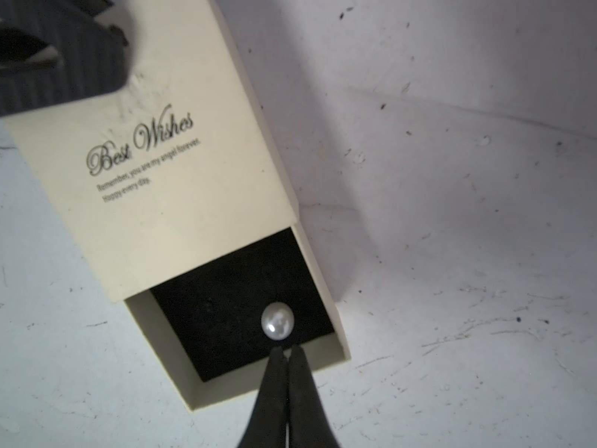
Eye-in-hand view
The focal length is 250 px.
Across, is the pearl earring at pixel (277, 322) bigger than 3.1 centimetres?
No.
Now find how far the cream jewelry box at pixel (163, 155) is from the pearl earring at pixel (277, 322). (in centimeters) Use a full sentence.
The 3D distance between the pearl earring at pixel (277, 322) and the cream jewelry box at pixel (163, 155) comes to 7.7 centimetres.
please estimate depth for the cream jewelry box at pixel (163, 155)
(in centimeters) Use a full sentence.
Seen from the camera, the cream jewelry box at pixel (163, 155) lies at a depth of 8.5 centimetres.
